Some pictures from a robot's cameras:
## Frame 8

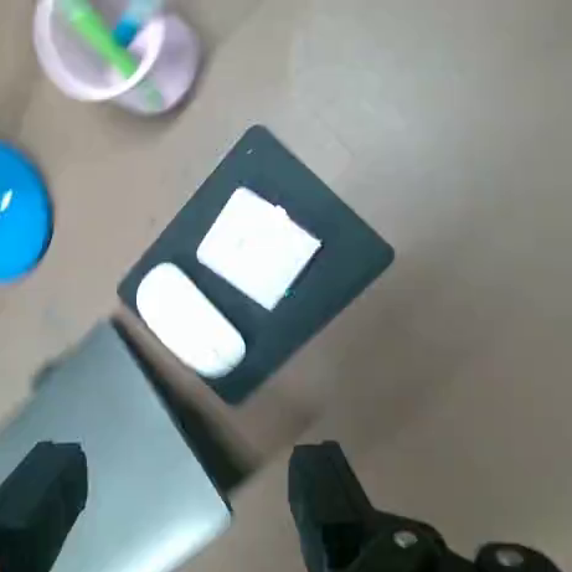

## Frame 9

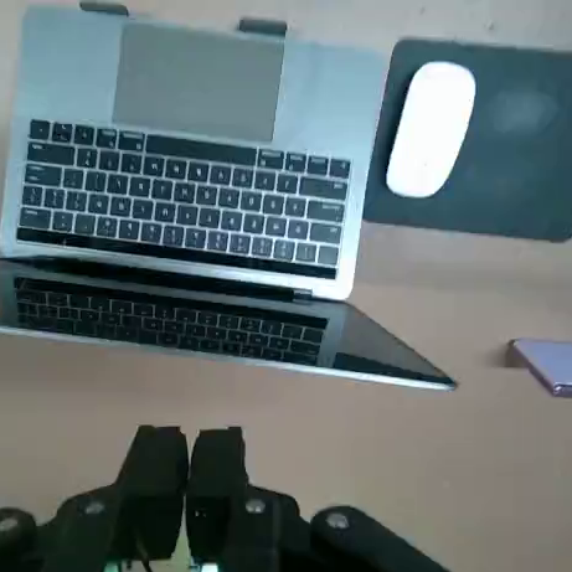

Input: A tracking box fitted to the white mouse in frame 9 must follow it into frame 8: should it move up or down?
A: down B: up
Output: A
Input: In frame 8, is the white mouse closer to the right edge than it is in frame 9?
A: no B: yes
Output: A
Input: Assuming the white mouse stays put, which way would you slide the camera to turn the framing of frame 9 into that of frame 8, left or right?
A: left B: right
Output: B
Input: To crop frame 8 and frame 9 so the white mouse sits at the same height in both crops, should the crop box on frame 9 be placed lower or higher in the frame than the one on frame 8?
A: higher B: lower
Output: A
